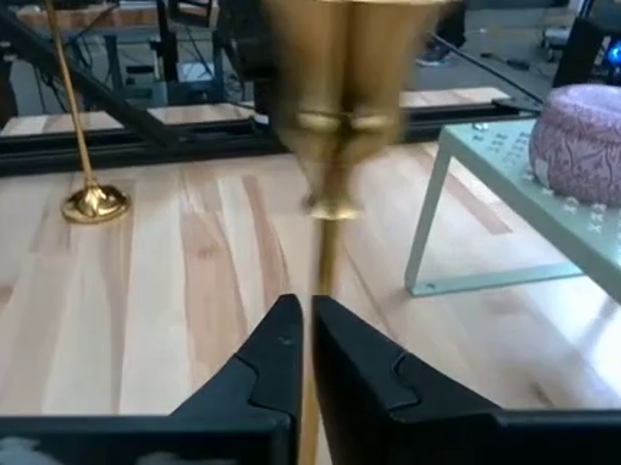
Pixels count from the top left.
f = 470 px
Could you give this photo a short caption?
Gripper holding a shiny golden object
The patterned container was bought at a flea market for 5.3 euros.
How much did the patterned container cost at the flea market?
5.3 euros
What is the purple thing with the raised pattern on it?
It's a rounded, bowl-like container with a decorative textured surface.
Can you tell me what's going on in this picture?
A black gripper holds a blurry gold-coloured object with a thin stem above a wooden tabletop, with a pale green metal stand holding a purple container to the right and another gold stem with a round base to the left.
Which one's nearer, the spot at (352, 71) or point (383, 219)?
The spot at (352, 71).
